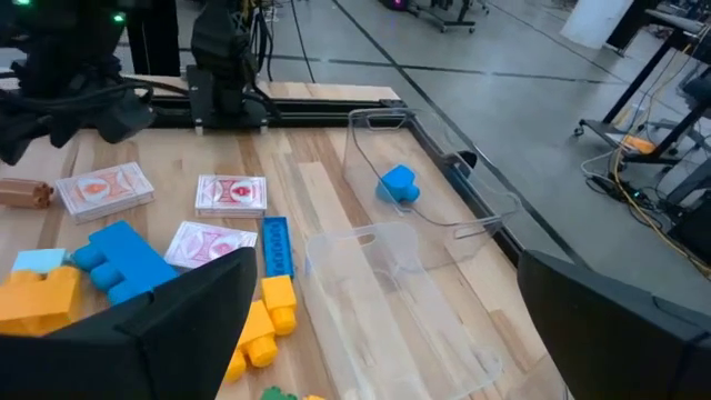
The hand-frame displacement from the fingertips to the small blue toy at (127, 268) is 244 mm left, 138 mm down and 224 mm forward.
The side offset from the fingertips to the blue brick at (274, 226) works out to 118 mm left.
Seen from the camera, the blue brick at (274, 226) lies at a depth of 483 mm.
